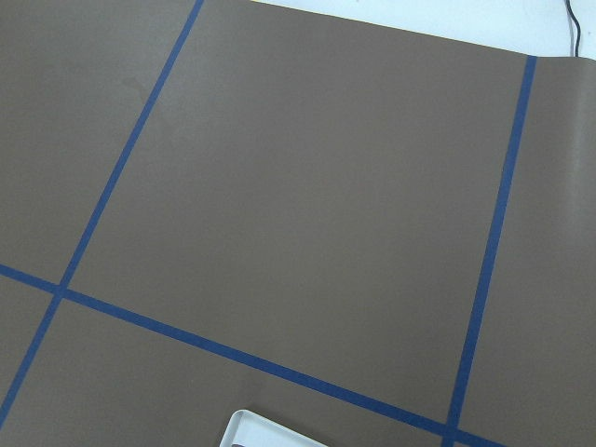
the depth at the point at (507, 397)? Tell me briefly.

The distance from the camera to the point at (507, 397) is 37.8 cm.

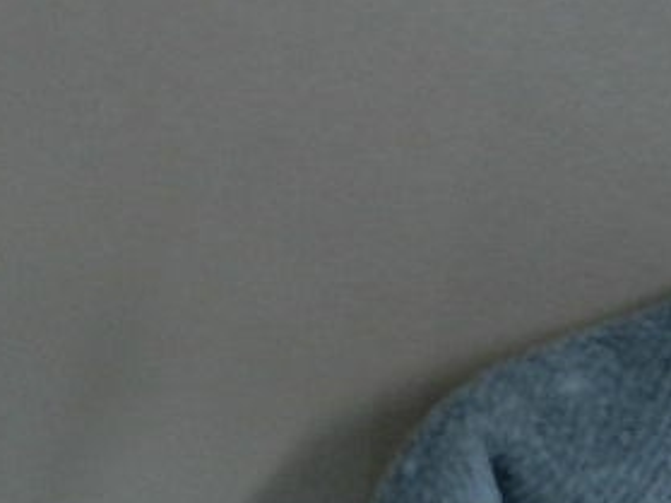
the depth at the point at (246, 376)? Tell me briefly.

The distance from the camera to the point at (246, 376) is 17.6 cm.

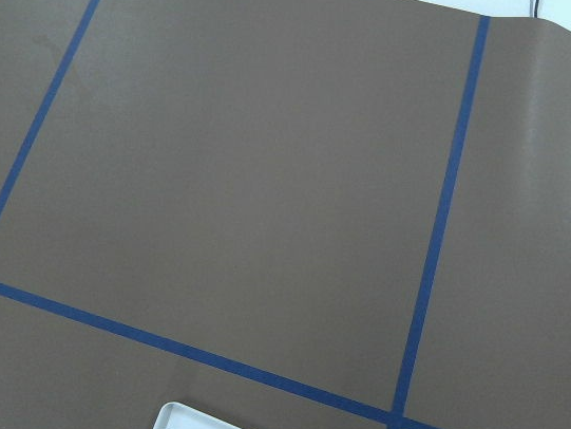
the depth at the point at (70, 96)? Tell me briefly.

The distance from the camera to the point at (70, 96) is 49.5 cm.

